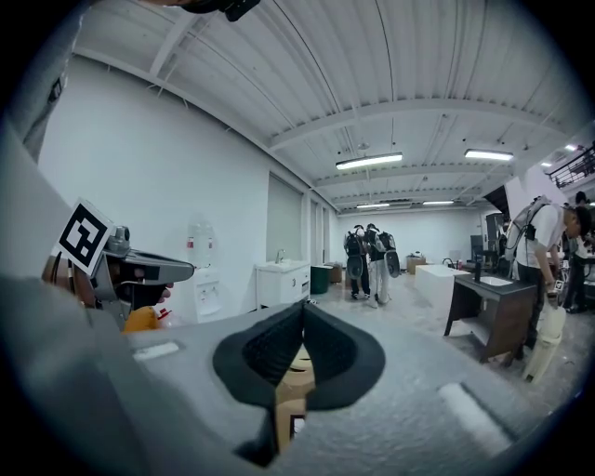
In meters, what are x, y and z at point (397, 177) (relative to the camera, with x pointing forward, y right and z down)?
(2.869, 2.270, -1.344)

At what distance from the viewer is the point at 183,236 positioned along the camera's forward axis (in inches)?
47.84

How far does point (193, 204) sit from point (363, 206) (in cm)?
495.5

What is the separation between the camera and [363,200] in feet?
15.039

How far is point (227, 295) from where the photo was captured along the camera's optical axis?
64.22 inches

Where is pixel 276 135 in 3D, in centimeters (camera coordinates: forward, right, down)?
(205.7, -42.0, -163.1)

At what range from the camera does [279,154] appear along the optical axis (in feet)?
7.876

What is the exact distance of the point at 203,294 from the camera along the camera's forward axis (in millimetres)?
1128

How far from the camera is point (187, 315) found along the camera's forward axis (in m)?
1.150

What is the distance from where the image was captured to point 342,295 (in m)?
2.953

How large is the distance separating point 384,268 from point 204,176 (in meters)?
3.057

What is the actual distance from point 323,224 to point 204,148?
4241mm

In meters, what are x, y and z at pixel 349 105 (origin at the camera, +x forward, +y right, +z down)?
(1.445, 0.625, -1.699)

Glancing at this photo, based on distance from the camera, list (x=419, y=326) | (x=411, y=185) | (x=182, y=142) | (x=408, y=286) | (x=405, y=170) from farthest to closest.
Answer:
1. (x=411, y=185)
2. (x=408, y=286)
3. (x=405, y=170)
4. (x=419, y=326)
5. (x=182, y=142)

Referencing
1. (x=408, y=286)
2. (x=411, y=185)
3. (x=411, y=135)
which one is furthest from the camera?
(x=411, y=185)

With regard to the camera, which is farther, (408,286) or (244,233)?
(408,286)

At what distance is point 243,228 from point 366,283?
257.2cm

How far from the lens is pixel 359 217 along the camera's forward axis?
534.4 cm

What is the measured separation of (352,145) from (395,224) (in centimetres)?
379.1

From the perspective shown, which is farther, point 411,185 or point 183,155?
point 411,185

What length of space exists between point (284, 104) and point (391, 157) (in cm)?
186.1

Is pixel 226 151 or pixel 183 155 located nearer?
pixel 183 155

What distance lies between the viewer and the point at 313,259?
14.719 feet
